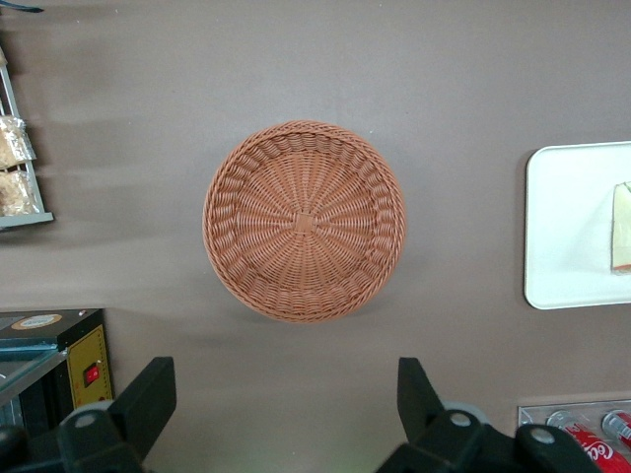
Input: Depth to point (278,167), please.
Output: Approximately 58.0 cm
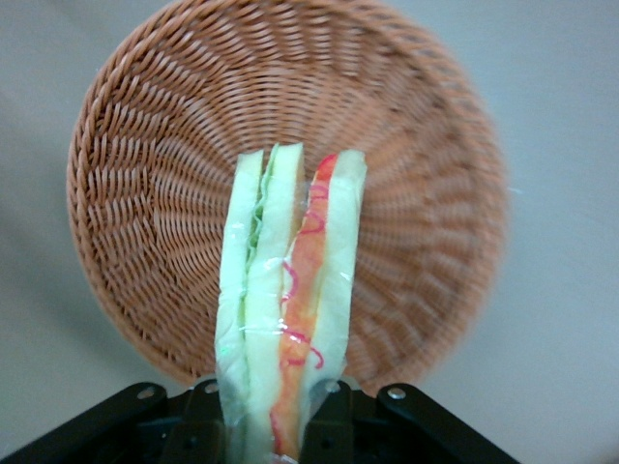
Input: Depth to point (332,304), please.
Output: Approximately 12.8 cm
